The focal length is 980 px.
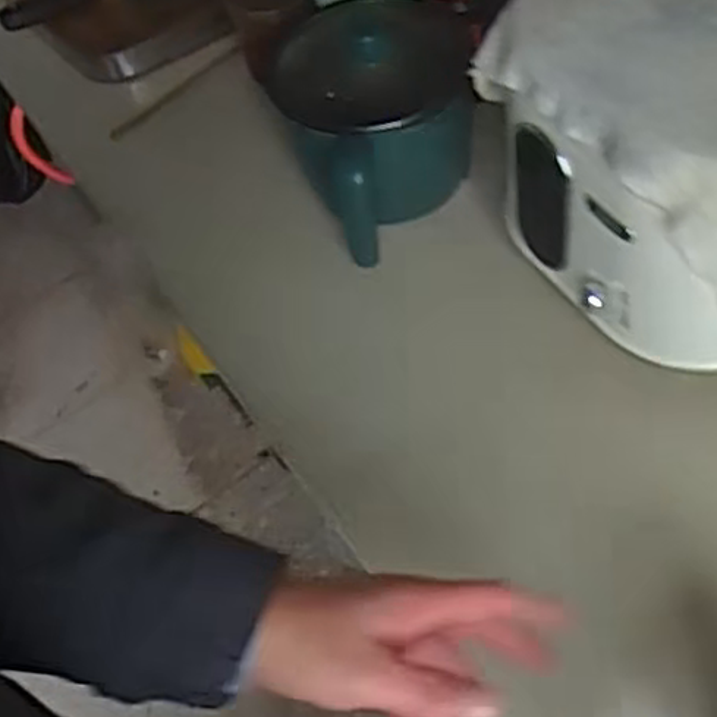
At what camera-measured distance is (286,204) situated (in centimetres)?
104.5

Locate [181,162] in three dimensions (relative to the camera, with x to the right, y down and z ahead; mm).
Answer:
(-185, -208, 1049)

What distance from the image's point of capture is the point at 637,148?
0.547 metres

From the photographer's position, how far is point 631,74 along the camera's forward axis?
558 millimetres

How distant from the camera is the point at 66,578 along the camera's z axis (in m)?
0.442

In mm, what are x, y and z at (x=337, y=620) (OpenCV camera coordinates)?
(-8, 113, 437)

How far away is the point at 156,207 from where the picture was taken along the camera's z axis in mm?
1098

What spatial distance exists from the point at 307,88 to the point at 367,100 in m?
0.060

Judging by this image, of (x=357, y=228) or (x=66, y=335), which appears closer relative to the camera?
(x=357, y=228)

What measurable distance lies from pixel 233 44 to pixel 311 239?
0.224 m

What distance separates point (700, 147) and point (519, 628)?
28.3 centimetres

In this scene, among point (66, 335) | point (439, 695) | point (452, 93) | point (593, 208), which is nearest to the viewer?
point (439, 695)

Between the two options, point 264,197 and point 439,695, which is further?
point 264,197

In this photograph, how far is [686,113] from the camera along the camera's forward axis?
535mm

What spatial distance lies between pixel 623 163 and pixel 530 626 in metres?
0.263

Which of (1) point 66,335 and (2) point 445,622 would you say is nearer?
(2) point 445,622

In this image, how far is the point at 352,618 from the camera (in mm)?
438

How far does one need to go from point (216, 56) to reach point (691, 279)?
55.8 cm

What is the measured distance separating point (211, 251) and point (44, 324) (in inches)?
38.23

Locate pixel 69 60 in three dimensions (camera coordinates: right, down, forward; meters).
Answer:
(-0.289, -0.302, 1.012)

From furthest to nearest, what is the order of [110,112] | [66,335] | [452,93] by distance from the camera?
[66,335]
[110,112]
[452,93]

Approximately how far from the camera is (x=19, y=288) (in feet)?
6.559

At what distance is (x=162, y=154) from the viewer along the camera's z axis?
1.047 m
